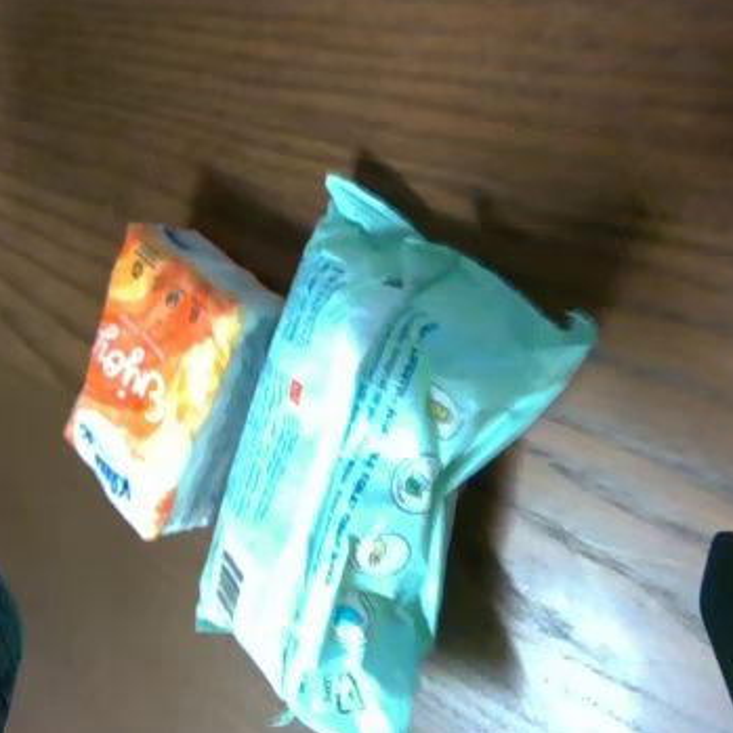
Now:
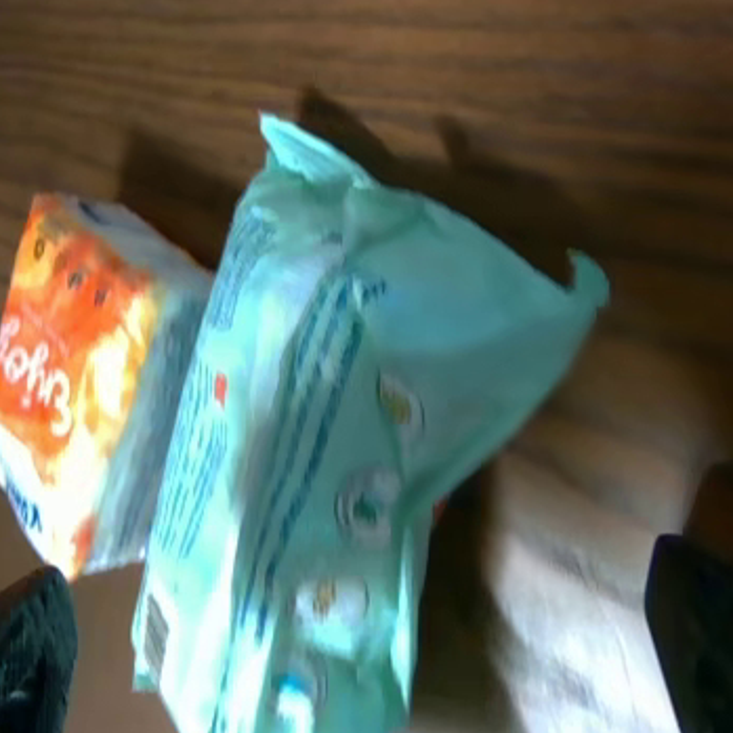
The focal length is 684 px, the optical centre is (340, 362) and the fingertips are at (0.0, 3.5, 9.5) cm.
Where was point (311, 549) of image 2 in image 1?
[373, 513]
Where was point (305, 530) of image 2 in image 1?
[369, 499]
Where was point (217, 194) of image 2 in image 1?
[278, 228]
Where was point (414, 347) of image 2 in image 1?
[455, 369]
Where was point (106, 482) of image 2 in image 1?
[188, 461]
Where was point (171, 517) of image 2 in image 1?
[244, 490]
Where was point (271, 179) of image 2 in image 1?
[334, 225]
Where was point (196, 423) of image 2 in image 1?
[270, 416]
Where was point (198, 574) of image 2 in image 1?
[272, 533]
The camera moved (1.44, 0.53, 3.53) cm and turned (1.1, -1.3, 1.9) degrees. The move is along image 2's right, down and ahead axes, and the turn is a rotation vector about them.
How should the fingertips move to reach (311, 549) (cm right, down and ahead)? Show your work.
In image 1: (373, 513)
Lens distortion: small
Corrected for the turn = (373, 513) rotated by (-1.1, 1.3, -1.9) degrees = (394, 526)
Shift in x = 394 - 311 = 83 px
Pixels from centre = 394 - 340 = 54 px
Depth = (focal length · move right - pixels from centre · move ahead) / shift = (684 · 1.44 - 54 · 3.53) / 83 = (984.96 - 190.62) / 83 = 794.34 / 83 = 9.6 cm
Right of the camera = (x - centre x) · depth / focal length = (311 - 340) · 9.6 / 684 = -0.4 cm
Down from the camera = (y - centre y) · depth / focal length = (549 - 362) · 9.6 / 684 = 2.6 cm
From the fingertips = (right, down, depth) - fingertips = (-0.4, 2.6, 9.6) - (0.0, 3.5, 9.5) = (-0.4, -0.9, 0.1) cm
Between the fingers? yes
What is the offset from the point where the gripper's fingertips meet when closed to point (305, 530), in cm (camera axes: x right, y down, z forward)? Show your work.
In image 1: (369, 499)
Lens distortion: small
Corrected for the turn = (369, 499) rotated by (-1.1, 1.3, -1.9) degrees = (389, 512)
Shift in x = 389 - 305 = 84 px
Pixels from centre = 389 - 340 = 49 px
Depth = (focal length · move right - pixels from centre · move ahead) / shift = (684 · 1.44 - 49 · 3.53) / 84 = (984.96 - 172.97) / 84 = 811.99 / 84 = 9.7 cm
Right of the camera = (x - centre x) · depth / focal length = (305 - 340) · 9.7 / 684 = -0.5 cm
Down from the camera = (y - centre y) · depth / focal length = (530 - 362) · 9.7 / 684 = 2.4 cm
From the fingertips = (right, down, depth) - fingertips = (-0.5, 2.4, 9.7) - (0.0, 3.5, 9.5) = (-0.5, -1.1, 0.2) cm
Between the fingers? maybe
